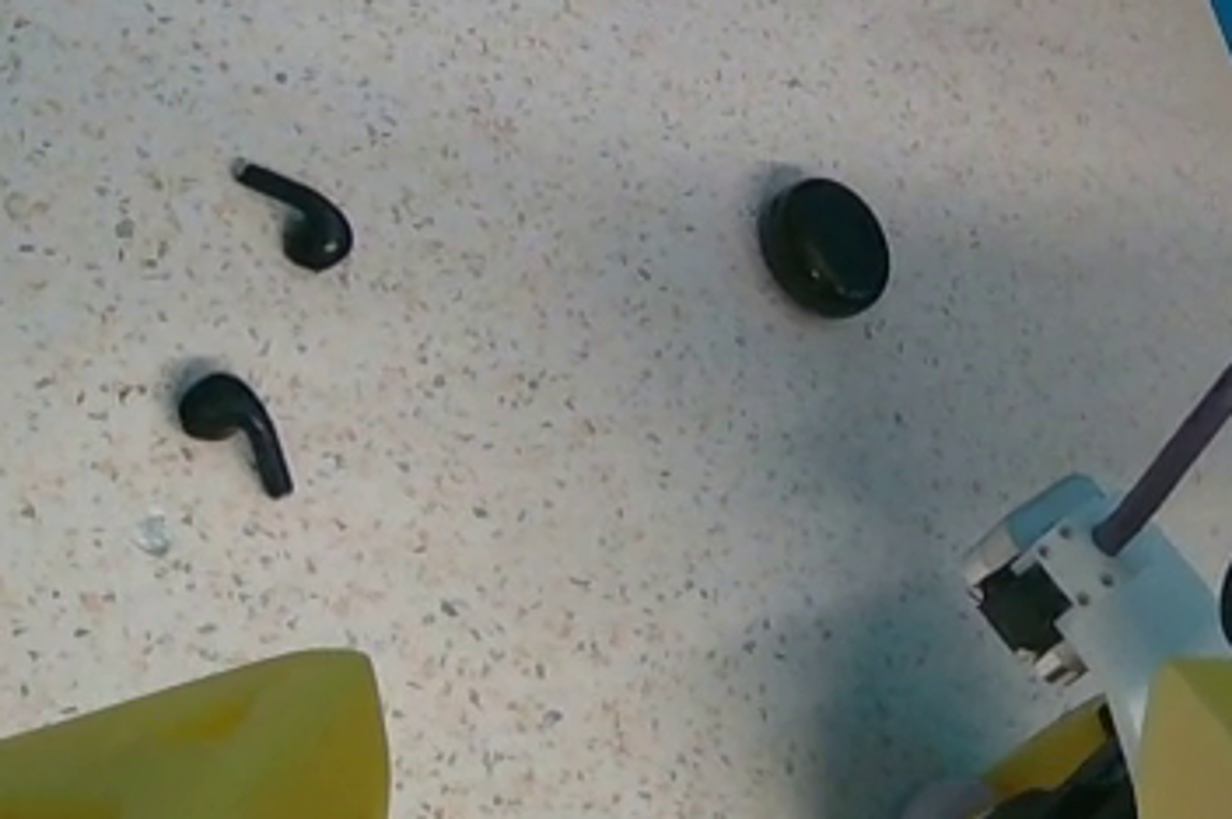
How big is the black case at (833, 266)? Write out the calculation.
Physical size ≈ 4.9 cm
Edges: (791, 182), (857, 314)
Apparent size = √((857 − 791)² + (314 − 182)²) = 148 px
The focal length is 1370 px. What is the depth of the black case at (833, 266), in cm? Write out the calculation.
Depth = focal length × physical size ÷ apparent size = 1370 × 4.9 ÷ 148 = 45.4 cm
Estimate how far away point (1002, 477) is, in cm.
49.7
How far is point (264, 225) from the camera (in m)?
0.338
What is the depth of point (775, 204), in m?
0.457
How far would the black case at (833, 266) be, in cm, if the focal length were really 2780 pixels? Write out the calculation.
Depth = focal length × physical size ÷ apparent size = 2780 × 4.9 ÷ 148 = 92.0 cm
